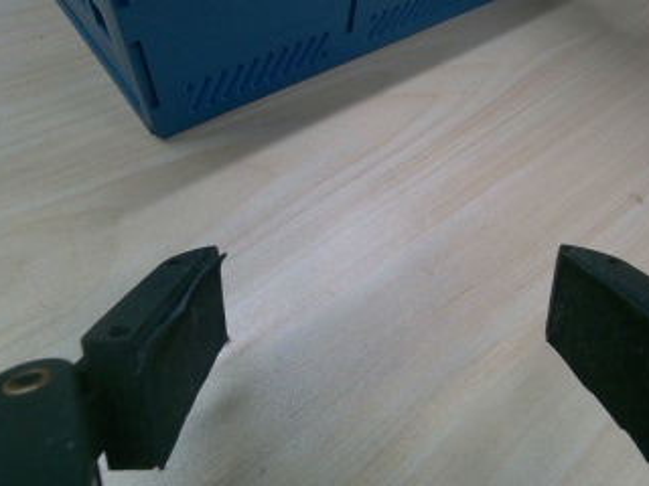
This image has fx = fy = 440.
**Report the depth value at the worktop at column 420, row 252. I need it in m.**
approximately 0.152m

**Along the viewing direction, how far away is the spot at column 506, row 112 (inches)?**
approximately 7.5in

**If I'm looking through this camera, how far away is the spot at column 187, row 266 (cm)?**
approximately 8.6cm

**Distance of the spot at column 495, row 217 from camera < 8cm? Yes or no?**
no

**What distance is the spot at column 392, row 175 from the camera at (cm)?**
approximately 16.6cm

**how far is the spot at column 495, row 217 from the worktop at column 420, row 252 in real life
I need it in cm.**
approximately 3.5cm

